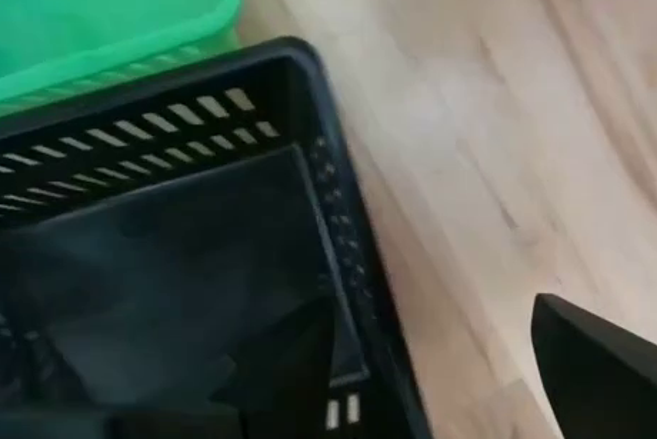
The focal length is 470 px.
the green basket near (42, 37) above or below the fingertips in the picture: above
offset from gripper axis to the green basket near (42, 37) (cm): 13 left / 6 up
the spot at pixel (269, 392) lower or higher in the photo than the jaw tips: lower
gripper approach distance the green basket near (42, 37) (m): 0.07
